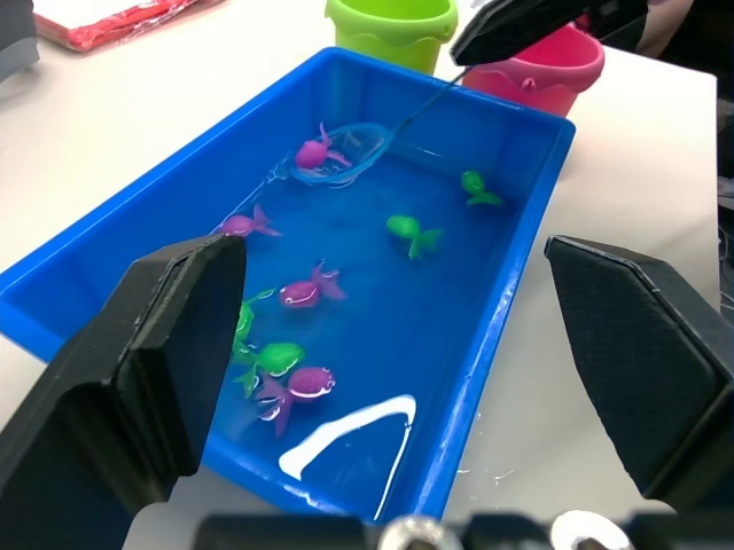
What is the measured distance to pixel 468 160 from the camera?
340mm

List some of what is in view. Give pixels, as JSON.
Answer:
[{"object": "pink bucket", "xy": [539, 63]}]

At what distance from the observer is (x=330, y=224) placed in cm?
31.1

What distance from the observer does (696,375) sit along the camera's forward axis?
5.8 centimetres

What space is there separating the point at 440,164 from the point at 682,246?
205 millimetres

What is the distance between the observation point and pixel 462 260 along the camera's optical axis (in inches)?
11.74

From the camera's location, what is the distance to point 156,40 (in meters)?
0.51

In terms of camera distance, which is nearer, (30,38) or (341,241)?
(341,241)

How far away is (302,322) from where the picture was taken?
25.0 centimetres

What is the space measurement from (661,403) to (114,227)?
221 millimetres

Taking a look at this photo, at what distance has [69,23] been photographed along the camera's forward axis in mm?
461

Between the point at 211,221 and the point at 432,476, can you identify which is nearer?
the point at 432,476

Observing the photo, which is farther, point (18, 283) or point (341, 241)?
point (341, 241)

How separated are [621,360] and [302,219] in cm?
25.9

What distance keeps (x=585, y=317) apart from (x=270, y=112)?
0.824 ft

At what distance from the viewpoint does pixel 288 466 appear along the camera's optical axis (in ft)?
0.65

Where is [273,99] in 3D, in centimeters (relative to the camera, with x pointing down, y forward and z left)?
(-11.0, 28.3, 5.8)

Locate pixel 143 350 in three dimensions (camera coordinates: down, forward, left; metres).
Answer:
(0.010, 0.057, 0.028)
